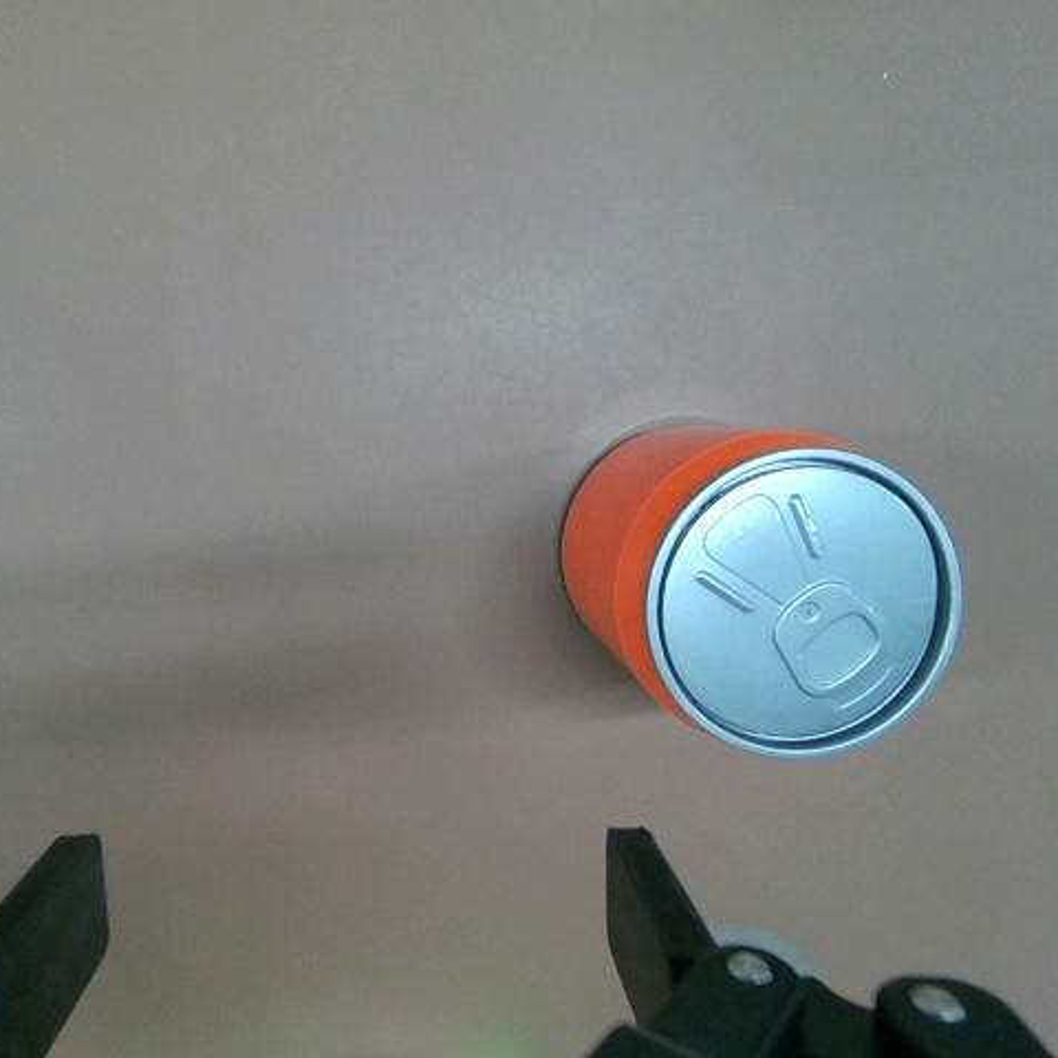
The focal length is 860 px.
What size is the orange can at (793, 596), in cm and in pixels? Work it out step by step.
Real size ≈ 24.6 cm
Edge pixels: (578, 489), (942, 671)
Size in pixels = √((942 - 578)² + (671 - 489)²) = 407 px
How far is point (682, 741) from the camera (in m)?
0.661
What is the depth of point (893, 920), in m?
0.681
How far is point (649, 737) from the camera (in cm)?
66.1
